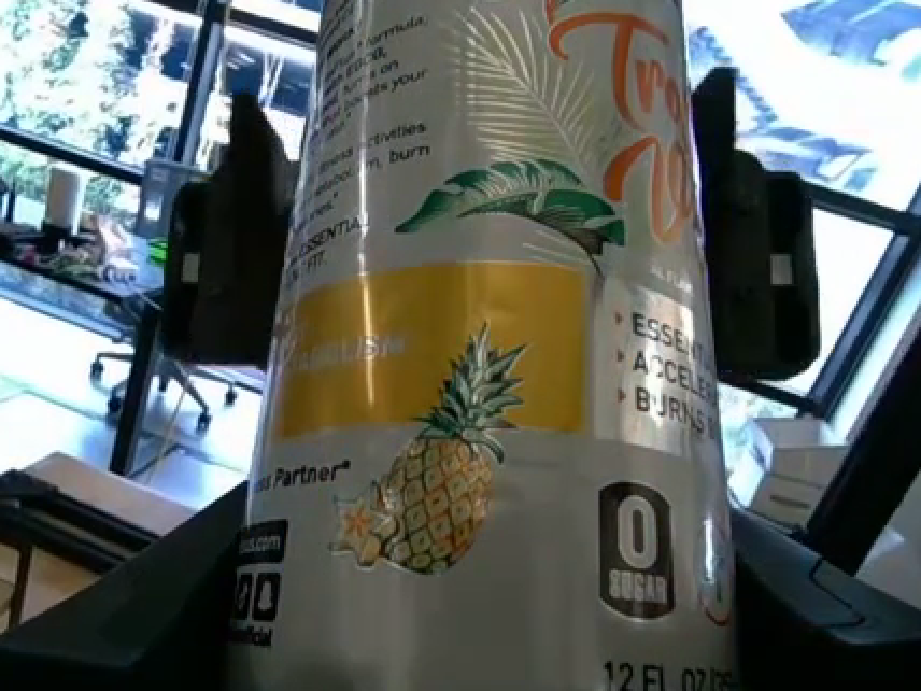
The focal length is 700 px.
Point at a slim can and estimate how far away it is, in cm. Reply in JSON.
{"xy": [489, 562], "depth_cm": 6.2}
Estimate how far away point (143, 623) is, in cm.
6.2
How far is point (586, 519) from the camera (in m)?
0.06
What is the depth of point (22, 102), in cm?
336.6
